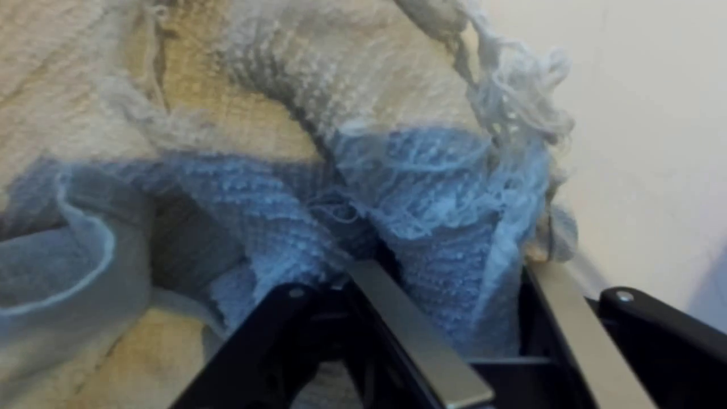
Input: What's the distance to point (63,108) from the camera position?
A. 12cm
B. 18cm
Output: A.
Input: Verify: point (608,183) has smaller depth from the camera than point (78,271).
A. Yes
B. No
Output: B.
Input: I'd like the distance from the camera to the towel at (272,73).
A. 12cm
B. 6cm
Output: A.
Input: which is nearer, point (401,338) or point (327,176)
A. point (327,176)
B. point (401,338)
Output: B.
